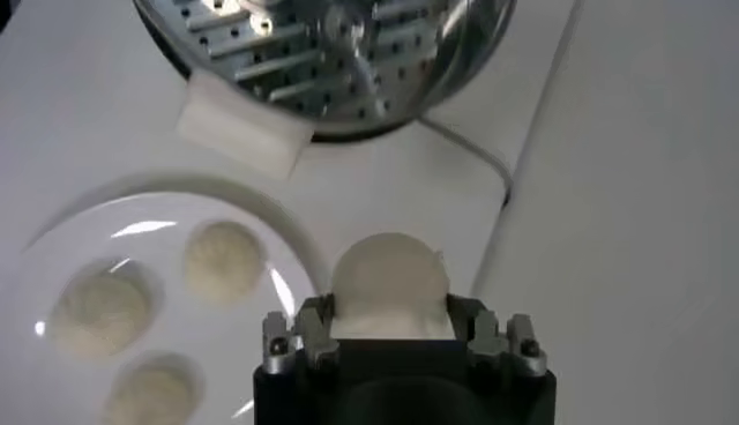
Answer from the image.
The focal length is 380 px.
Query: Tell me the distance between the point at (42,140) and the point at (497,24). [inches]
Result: 18.3 inches
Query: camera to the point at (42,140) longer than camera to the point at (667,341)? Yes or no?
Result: No
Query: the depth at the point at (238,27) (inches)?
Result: 12.6 inches
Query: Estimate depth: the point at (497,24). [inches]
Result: 12.7 inches
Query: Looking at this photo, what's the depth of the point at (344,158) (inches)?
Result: 19.8 inches
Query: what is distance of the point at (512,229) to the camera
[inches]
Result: 22.6 inches
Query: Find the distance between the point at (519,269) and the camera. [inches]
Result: 23.1 inches
